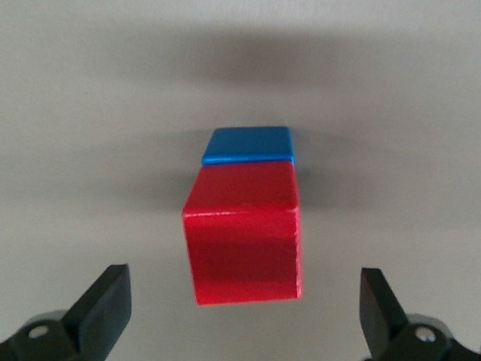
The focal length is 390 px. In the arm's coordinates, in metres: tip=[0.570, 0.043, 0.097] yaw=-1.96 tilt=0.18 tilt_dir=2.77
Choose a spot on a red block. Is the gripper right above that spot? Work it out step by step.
Red block: pixel (244, 232)
Where the gripper would land: (249, 269)
Gap right in the picture ≈ -0.002 m
Gap up in the picture ≈ 0.019 m
Picture right, in the arm's axes = (cos(yaw), sin(yaw)) = (cos(-1.96), sin(-1.96)) = (-0.379, -0.925)
Picture up, in the arm's axes = (-sin(yaw), cos(yaw)) = (0.925, -0.379)
Move = gap right · picture right + gap up · picture up = -0.002 · (-0.379, -0.925) + 0.019 · (0.925, -0.379) = (0.018, -0.005) m
Target = tip + move = (0.570, 0.043) + (0.018, -0.005) = (0.588, 0.038) m
Length of the move = √(0.018² + (-0.005)²) = 0.019 m
Lined up (within 0.02 m)? 0.019 < 0.02, so yes
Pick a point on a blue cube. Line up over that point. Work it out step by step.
Blue cube: pixel (248, 146)
Where the gripper would land: (249, 269)
Gap right in the picture ≈ -0.003 m
Gap up in the picture ≈ 0.034 m
Picture right, in the arm's axes = (cos(yaw), sin(yaw)) = (cos(-1.96), sin(-1.96)) = (-0.379, -0.925)
Picture up, in the arm's axes = (-sin(yaw), cos(yaw)) = (0.925, -0.379)
Move = gap right · picture right + gap up · picture up = -0.003 · (-0.379, -0.925) + 0.034 · (0.925, -0.379) = (0.033, -0.010) m
Target = tip + move = (0.570, 0.043) + (0.033, -0.010) = (0.603, 0.033) m
Length of the move = √(0.033² + (-0.010)²) = 0.034 m
Lined up before moving (within 0.02 m)? 0.034 ≥ 0.02, so no
